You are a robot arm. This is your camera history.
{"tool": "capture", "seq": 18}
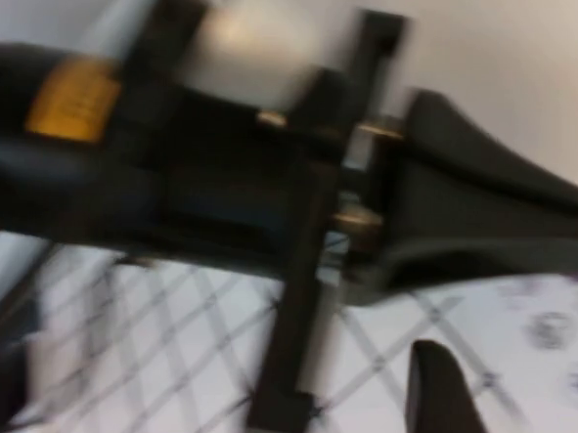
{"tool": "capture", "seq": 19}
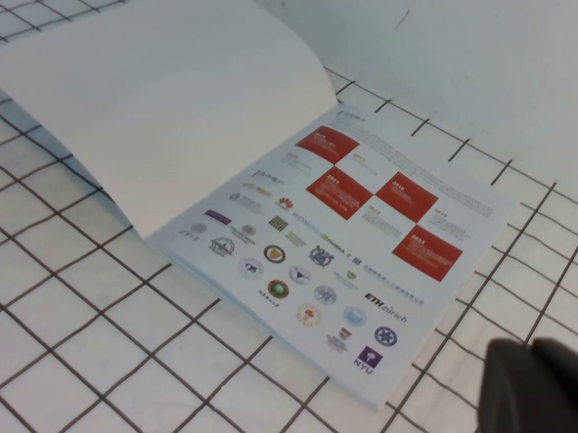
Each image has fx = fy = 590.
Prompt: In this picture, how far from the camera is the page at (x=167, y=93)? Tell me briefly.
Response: The depth is 51.9 cm.

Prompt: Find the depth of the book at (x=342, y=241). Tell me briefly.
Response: Close to 48.6 cm.

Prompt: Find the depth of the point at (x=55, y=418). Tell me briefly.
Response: 34.8 cm or so.

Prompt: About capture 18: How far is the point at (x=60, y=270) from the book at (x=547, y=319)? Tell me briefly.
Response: Looks like 48.6 cm.

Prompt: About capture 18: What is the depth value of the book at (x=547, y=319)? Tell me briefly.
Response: The depth is 29.1 cm.

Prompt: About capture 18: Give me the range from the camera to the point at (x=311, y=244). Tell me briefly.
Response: The depth is 15.8 cm.

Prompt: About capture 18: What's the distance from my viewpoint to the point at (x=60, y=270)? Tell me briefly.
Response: About 61.2 cm.

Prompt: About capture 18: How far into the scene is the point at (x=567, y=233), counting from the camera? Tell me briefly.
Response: 16.4 cm or so.

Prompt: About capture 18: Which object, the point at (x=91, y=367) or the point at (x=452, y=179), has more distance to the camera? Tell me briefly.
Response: I think the point at (x=91, y=367).

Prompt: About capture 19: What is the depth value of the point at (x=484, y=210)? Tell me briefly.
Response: It's about 55.9 cm away.

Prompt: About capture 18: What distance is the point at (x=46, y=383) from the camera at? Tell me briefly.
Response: About 51.5 cm.

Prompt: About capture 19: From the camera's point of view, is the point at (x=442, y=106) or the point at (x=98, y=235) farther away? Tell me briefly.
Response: The more distant is the point at (x=442, y=106).

